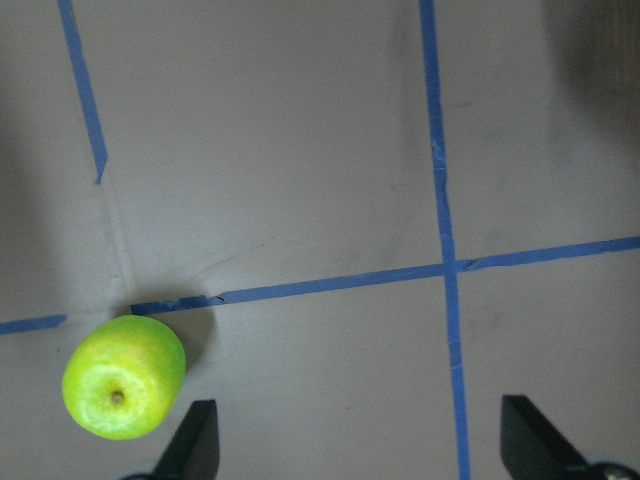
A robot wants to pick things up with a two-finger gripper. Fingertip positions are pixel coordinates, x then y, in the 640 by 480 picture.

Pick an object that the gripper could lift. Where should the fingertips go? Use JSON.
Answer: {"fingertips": [[74, 336], [182, 405]]}

